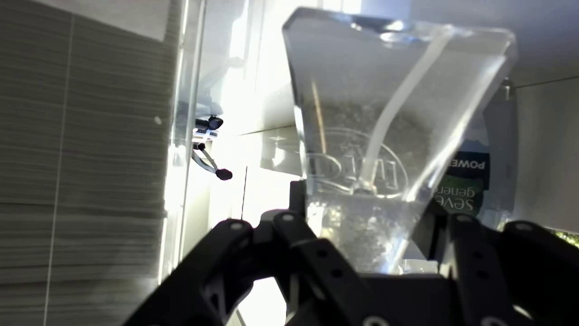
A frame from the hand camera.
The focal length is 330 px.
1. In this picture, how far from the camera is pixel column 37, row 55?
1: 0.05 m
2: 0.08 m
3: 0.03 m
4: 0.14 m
4: 0.14 m
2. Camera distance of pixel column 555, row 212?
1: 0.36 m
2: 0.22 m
2: 0.22 m
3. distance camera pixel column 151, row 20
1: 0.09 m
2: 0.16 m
1: 0.09 m
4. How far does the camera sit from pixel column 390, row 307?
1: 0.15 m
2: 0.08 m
2: 0.08 m
